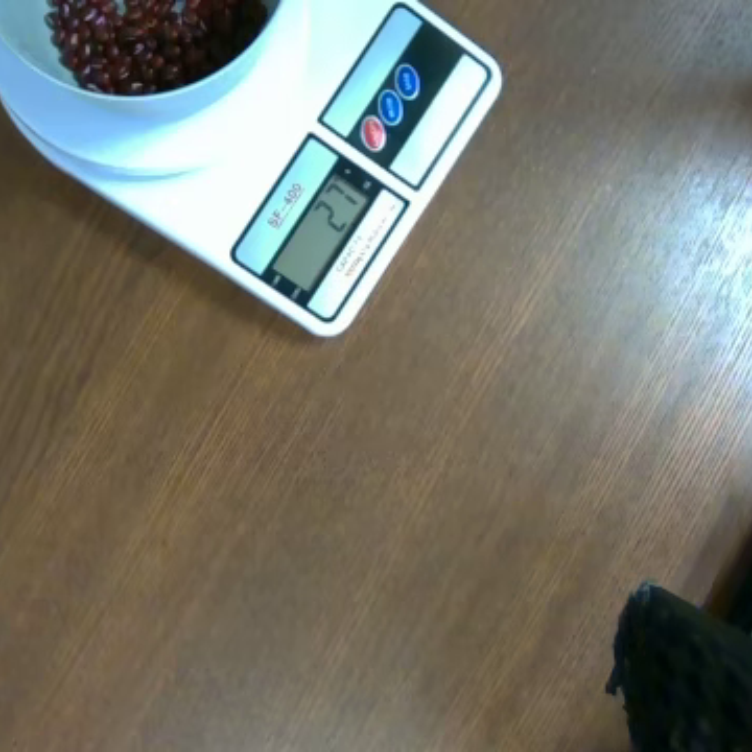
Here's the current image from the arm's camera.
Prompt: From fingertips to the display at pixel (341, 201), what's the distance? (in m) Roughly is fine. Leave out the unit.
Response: 0.24

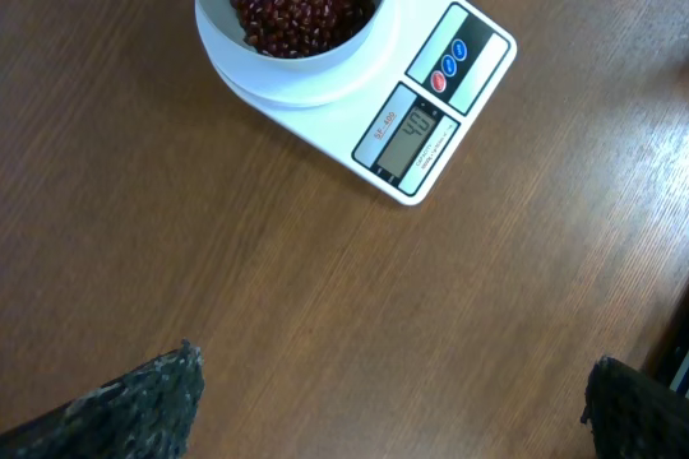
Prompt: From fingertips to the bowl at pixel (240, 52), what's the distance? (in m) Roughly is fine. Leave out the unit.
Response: 0.24

